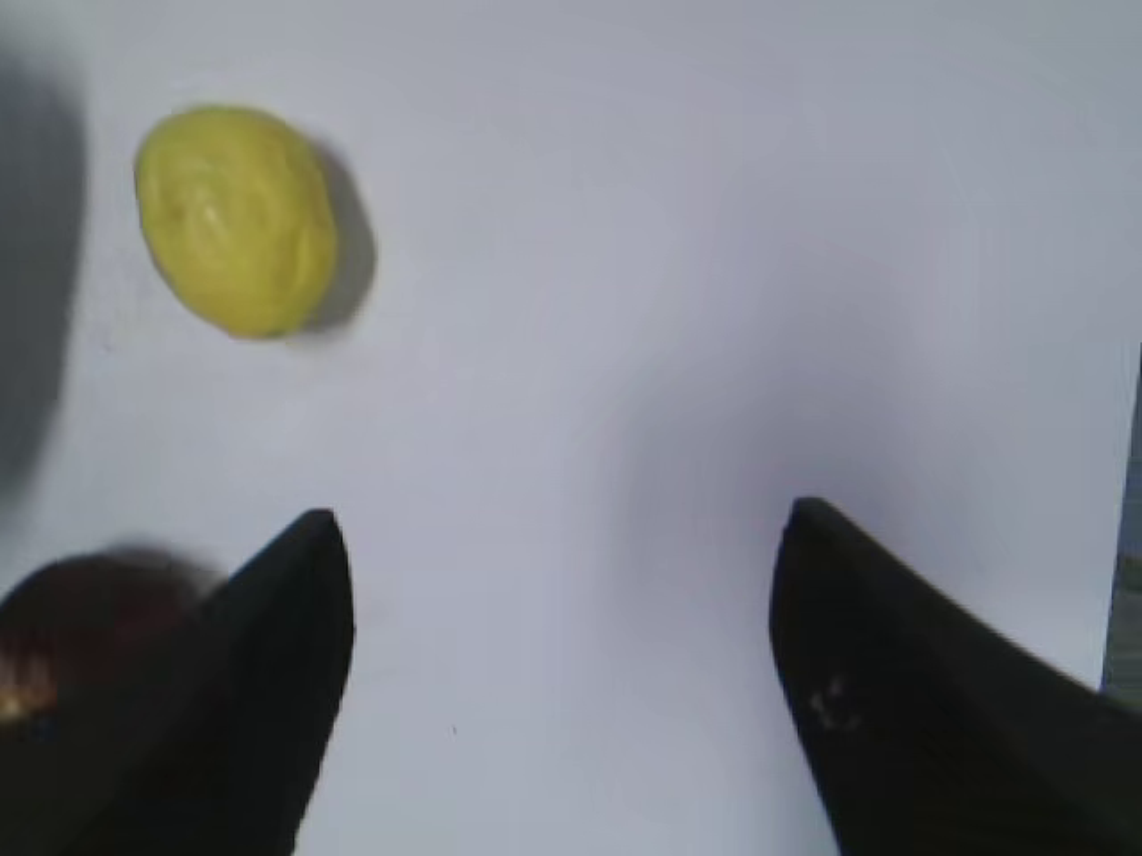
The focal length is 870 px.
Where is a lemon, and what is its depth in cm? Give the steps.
Pixel: (236, 218)
Edge pixels: (212, 105), (262, 337)
Apparent span = √((262 − 212)² + (337 − 105)²) = 237 px
Real span ≈ 7.8 cm
Distance from the camera = focal length × real span / apparent span = 870 × 7.8 / 237 = 28.6 cm
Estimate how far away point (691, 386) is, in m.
0.354
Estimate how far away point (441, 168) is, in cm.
34.0
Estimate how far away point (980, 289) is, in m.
0.354
